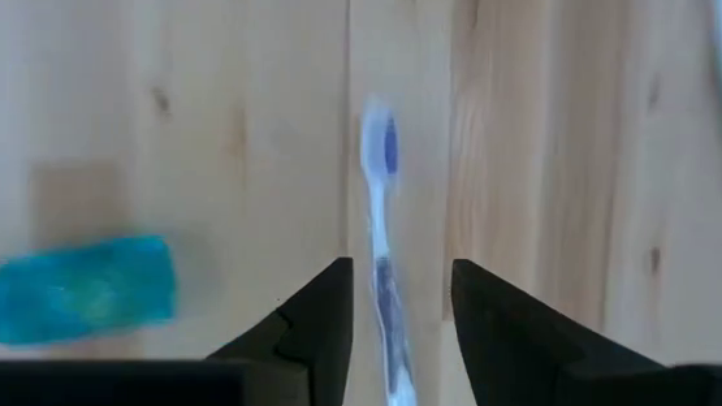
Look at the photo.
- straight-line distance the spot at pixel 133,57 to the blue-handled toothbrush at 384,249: 13.3 centimeters
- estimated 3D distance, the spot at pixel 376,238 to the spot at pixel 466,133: 6.1 centimeters
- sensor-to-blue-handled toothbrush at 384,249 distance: 18.9 centimeters
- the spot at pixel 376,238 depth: 18.8 centimeters
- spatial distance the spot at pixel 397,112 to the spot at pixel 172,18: 10.0 centimeters
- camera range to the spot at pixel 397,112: 18.2 centimeters
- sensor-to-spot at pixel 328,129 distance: 18.1 centimeters
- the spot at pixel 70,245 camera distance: 18.1 centimeters
